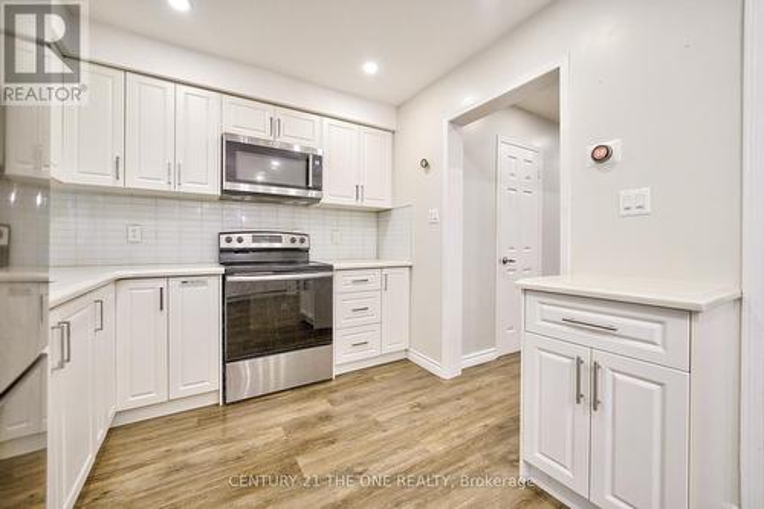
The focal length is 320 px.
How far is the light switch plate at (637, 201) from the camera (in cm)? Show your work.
Edge pixels: (618, 203), (651, 203)
Real span ≈ 15.0 cm
Span in pixels = 651 - 618 = 33 px
Distance = focal length · real span / span in pixels = 320 · 15.0 / 33 = 145.5 cm
